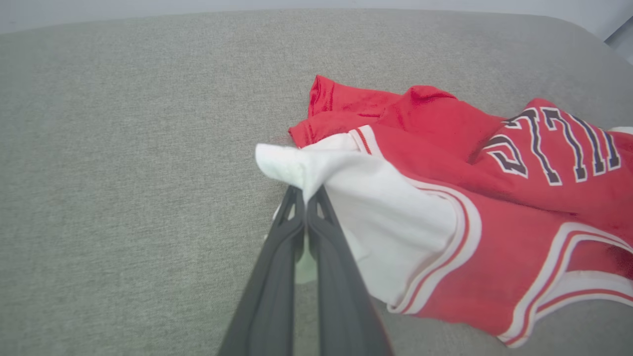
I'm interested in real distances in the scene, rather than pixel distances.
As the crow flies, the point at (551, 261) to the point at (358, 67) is 0.230 meters.
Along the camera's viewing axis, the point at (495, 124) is 0.203 meters out.
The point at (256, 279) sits 0.060 meters from the camera.
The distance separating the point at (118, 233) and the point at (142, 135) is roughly 0.081 meters.
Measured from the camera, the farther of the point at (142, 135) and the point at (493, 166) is the point at (142, 135).
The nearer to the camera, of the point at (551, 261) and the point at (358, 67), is the point at (551, 261).
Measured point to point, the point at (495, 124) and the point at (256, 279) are 0.232 meters apart.
